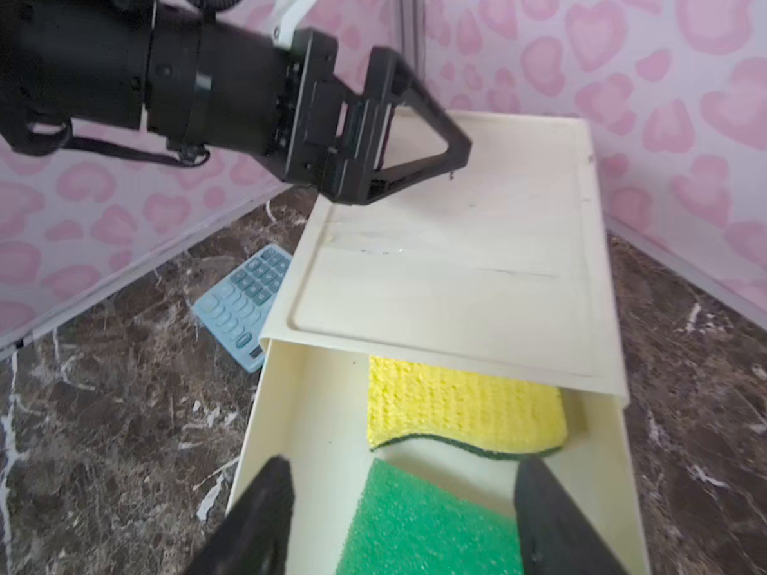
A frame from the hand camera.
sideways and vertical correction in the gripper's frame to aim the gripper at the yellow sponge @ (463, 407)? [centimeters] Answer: 3.4 cm to the right, 10.4 cm down
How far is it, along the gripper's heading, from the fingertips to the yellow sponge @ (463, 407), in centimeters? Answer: 11.5 cm
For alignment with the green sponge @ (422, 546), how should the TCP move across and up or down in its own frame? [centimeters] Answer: 1.0 cm to the right, 13.5 cm down
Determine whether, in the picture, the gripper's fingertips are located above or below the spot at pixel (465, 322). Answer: below
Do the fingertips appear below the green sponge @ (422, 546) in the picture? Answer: no
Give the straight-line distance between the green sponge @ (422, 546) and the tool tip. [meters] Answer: 0.150 m
